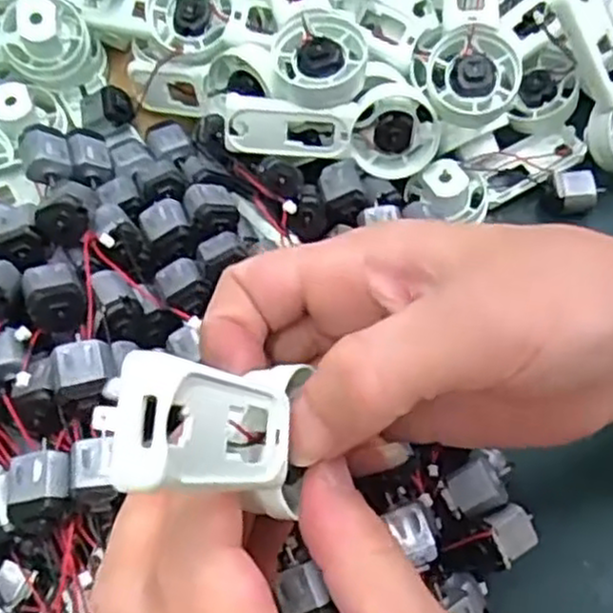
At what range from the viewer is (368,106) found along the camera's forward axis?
0.333m

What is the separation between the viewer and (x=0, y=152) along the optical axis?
36.1cm

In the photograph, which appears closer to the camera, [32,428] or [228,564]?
[228,564]

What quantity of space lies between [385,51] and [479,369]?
22.6cm

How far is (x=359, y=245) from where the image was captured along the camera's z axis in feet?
0.670

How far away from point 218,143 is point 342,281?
0.163 m

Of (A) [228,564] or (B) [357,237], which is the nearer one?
(A) [228,564]

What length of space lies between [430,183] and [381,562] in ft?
0.719

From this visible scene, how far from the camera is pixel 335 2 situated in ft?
1.112

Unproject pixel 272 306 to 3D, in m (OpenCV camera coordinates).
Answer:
(-0.009, 0.001, 0.214)

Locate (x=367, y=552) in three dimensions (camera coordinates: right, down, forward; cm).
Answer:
(1.5, 5.9, 17.4)

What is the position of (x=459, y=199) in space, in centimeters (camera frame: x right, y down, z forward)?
(7.1, -4.9, 35.1)

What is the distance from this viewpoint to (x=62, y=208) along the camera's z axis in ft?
0.936

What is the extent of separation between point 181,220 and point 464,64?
139 millimetres

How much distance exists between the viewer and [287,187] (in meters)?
0.330

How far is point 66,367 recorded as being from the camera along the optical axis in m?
0.243

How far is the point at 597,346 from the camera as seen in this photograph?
0.179 metres

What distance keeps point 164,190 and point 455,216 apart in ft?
0.446

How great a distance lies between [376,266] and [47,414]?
0.124 m

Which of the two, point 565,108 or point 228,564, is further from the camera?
point 565,108

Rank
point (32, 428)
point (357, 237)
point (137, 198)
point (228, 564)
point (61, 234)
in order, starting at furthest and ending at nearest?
1. point (137, 198)
2. point (61, 234)
3. point (32, 428)
4. point (357, 237)
5. point (228, 564)

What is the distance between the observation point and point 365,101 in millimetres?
332

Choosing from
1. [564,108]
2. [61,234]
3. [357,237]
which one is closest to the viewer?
[357,237]
